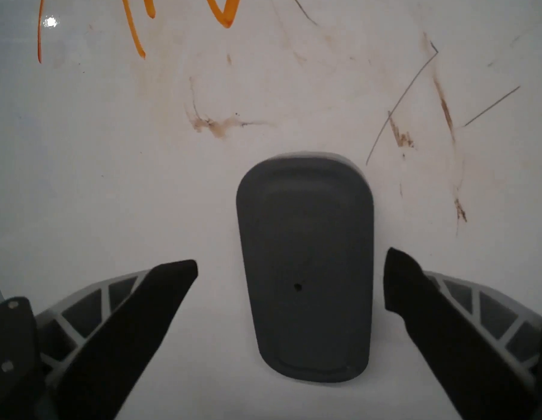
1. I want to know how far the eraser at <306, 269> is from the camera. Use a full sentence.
The depth of the eraser at <306, 269> is 13.0 cm.
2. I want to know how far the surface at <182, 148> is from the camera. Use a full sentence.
The depth of the surface at <182, 148> is 15.0 cm.
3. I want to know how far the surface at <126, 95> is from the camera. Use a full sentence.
The depth of the surface at <126, 95> is 14.6 cm.
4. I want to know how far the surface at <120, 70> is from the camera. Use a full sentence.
The depth of the surface at <120, 70> is 14.2 cm.
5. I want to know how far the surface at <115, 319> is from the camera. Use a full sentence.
The depth of the surface at <115, 319> is 7.1 cm.
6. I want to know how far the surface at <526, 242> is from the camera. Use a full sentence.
The depth of the surface at <526, 242> is 12.1 cm.
